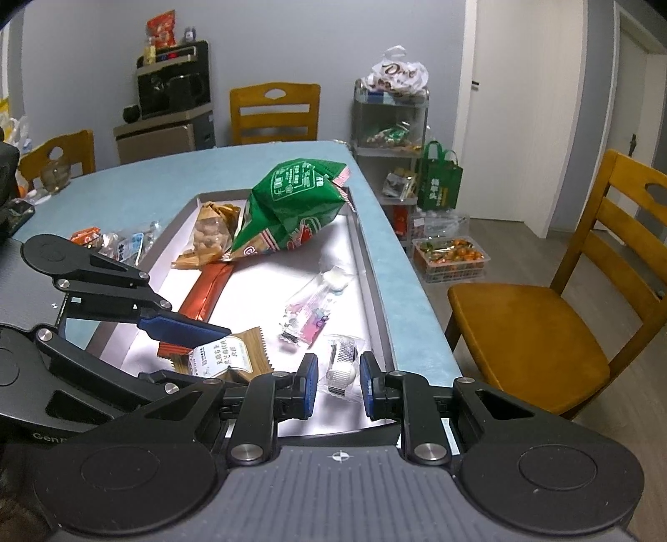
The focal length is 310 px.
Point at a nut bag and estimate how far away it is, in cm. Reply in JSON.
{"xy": [299, 196], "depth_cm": 24.2}
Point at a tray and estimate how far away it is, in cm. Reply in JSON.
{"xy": [253, 298], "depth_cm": 24.6}
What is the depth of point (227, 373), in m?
0.15
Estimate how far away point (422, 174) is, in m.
1.52
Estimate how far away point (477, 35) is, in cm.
116.9
